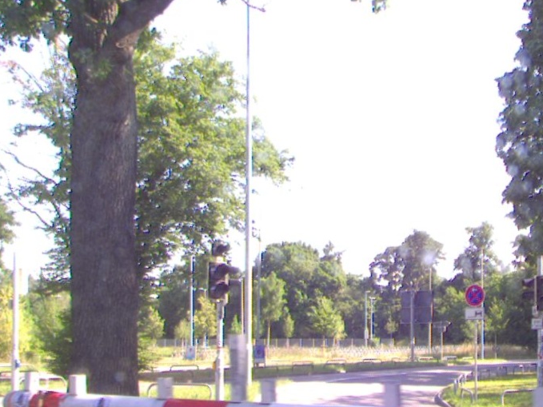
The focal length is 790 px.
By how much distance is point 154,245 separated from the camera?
29.7m

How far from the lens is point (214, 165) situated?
28.2 metres

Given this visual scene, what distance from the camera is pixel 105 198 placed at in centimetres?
1071

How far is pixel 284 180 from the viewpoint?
3148 centimetres

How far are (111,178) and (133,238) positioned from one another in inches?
32.5

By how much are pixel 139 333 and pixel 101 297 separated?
0.77 meters

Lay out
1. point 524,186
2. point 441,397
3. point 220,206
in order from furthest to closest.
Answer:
point 524,186, point 220,206, point 441,397

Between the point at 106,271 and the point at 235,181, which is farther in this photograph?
the point at 235,181

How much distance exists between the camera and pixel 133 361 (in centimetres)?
1069

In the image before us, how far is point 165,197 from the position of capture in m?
29.9

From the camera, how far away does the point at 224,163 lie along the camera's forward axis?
2830cm

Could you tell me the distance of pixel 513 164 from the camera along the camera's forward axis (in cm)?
3520

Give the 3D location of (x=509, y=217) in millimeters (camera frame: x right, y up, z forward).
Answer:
(11717, -607, 37842)

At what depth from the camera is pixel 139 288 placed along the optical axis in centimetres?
1109

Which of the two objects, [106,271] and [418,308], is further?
[418,308]

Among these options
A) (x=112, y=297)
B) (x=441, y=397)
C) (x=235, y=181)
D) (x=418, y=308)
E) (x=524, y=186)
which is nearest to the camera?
(x=112, y=297)

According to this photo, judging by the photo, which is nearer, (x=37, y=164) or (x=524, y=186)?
(x=37, y=164)

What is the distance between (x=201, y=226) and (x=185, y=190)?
8.90 ft

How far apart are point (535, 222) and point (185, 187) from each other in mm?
18599

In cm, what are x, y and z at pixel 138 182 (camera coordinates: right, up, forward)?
(-177, 24, 1115)

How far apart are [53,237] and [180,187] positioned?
15.6 ft

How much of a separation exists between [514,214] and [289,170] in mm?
12082

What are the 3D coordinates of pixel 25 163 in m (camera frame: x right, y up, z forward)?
(-9.69, 1.40, 33.49)
